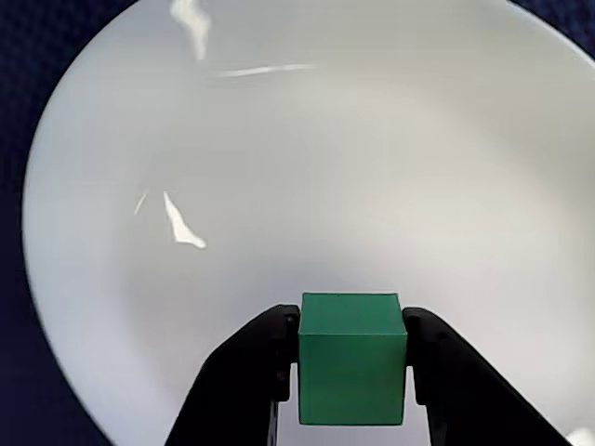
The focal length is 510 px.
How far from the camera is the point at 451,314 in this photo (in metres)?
0.192

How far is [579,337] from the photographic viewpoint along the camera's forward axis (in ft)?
0.592

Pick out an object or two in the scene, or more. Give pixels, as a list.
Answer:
- white plate (278,186)
- green cube (351,359)

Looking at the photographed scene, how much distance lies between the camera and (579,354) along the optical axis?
0.596 ft

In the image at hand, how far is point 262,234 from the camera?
207 mm

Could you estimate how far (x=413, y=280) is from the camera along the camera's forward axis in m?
0.194

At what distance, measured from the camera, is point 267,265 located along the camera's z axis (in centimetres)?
21.0

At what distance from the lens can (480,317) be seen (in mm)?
189

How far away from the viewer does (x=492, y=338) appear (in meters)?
0.189

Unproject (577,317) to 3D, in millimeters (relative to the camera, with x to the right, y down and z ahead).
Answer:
(97, 39, 180)

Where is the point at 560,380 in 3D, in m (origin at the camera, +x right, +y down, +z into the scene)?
(0.095, 0.067, 0.185)

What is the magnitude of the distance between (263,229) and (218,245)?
0.021 metres
